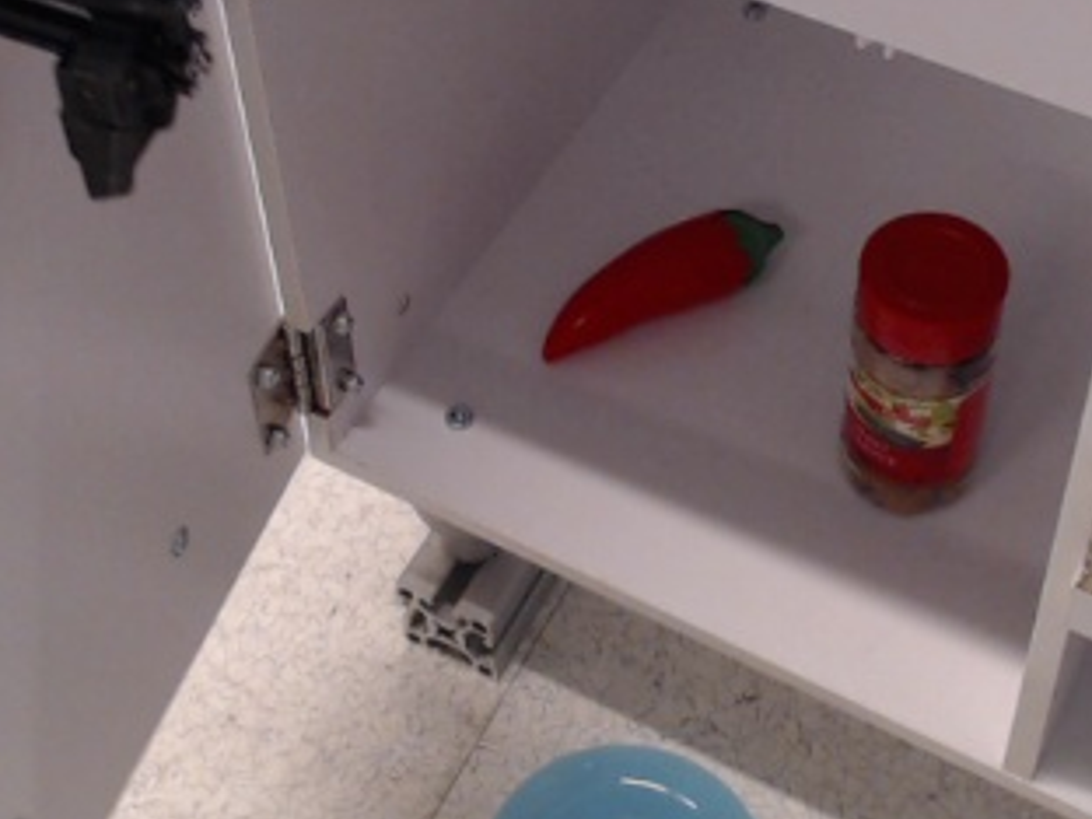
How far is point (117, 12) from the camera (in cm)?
41.4
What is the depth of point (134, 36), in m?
0.423
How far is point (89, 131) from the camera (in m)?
0.440
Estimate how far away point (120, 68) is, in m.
0.422
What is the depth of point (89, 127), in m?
0.438
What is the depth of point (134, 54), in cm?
42.5
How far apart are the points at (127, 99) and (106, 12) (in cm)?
1.8
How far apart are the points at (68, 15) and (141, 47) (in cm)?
1.9
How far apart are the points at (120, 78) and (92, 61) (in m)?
0.007
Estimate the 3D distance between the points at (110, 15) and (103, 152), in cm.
3.5
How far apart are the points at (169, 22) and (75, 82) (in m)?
0.024
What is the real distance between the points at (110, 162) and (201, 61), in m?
0.033
